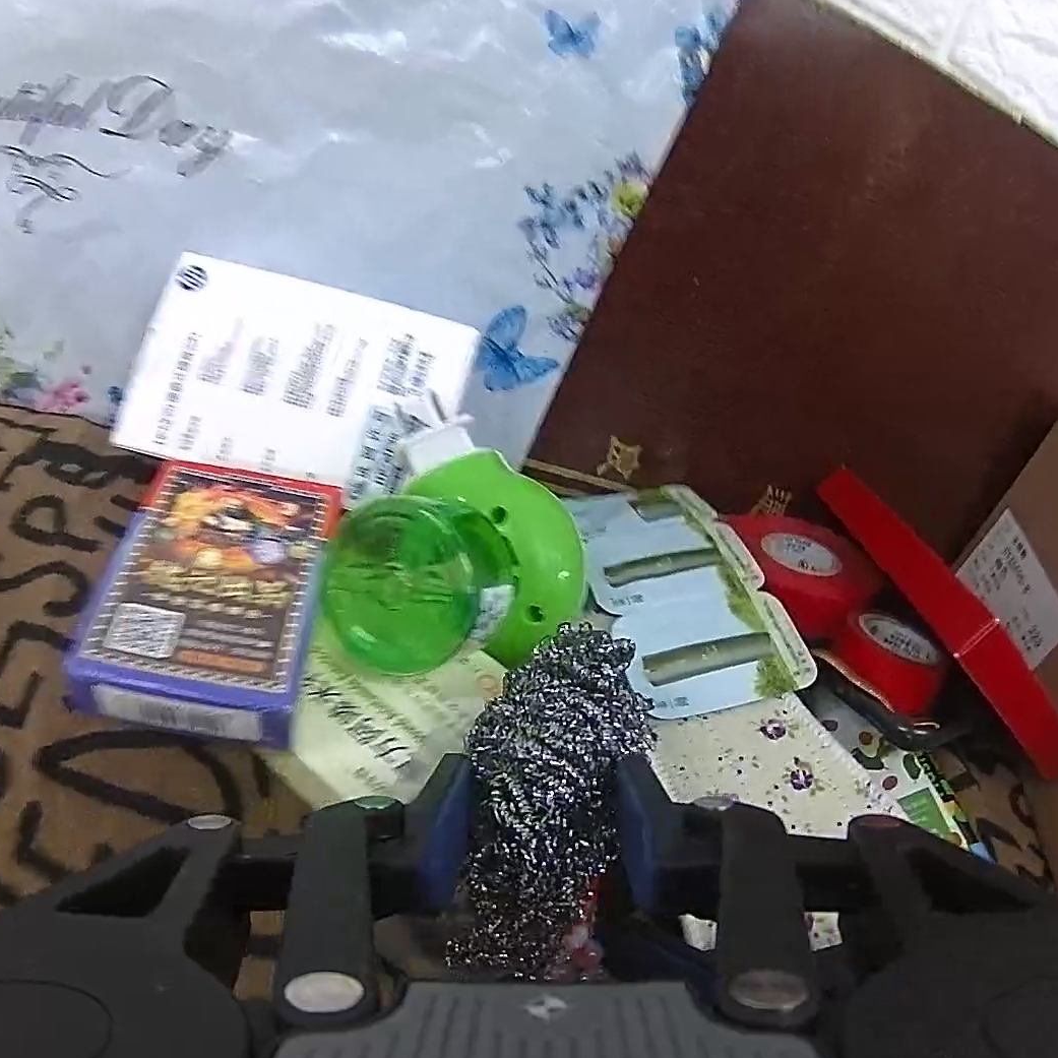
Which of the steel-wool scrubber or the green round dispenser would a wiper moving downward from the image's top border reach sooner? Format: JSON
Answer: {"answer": "the green round dispenser"}
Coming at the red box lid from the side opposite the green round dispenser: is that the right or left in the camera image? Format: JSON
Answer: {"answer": "right"}
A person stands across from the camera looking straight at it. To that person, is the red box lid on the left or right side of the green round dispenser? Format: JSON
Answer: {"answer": "left"}
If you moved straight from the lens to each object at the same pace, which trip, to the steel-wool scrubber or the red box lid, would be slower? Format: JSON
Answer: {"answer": "the red box lid"}
